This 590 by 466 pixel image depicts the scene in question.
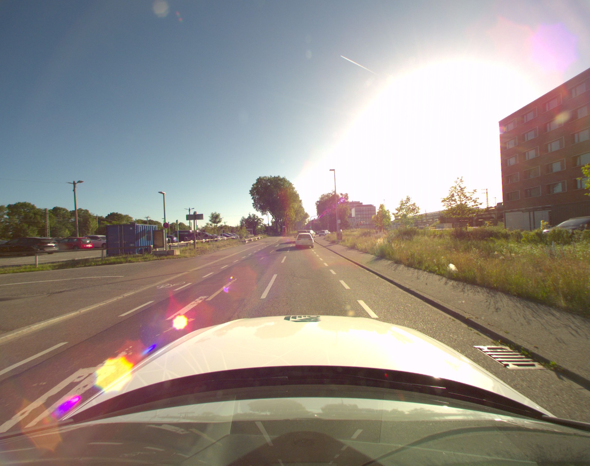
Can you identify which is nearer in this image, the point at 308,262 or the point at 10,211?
the point at 308,262

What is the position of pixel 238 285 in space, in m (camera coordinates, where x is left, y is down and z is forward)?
(1.84, 1.62, 6.69)

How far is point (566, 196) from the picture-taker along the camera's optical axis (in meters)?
30.5

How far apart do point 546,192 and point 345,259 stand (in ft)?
132

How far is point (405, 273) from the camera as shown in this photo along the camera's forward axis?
25.3ft

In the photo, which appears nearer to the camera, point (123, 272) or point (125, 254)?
point (123, 272)

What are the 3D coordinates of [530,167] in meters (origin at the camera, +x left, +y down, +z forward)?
(-36.76, -10.11, 35.09)

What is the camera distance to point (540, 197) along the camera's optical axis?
33793mm

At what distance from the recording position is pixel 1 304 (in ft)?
19.3

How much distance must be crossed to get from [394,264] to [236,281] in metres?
6.65

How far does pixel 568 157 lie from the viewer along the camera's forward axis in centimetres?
2998

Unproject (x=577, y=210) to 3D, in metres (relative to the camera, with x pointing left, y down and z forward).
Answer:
(-29.34, -2.23, 23.27)

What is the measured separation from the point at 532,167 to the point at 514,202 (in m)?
6.02

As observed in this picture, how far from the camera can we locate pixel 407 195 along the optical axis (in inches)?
1116

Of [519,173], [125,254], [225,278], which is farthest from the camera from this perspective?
[519,173]

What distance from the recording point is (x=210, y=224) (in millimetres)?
24587

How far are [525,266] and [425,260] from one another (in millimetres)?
3028

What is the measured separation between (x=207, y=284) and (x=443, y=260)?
27.7 ft

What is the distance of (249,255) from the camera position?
1658 centimetres

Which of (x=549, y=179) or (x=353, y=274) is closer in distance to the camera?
(x=353, y=274)

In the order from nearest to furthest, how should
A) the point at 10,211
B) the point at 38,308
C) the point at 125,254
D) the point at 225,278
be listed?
the point at 38,308, the point at 225,278, the point at 125,254, the point at 10,211

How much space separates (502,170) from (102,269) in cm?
5650

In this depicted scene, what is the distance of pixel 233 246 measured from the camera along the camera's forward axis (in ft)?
86.8
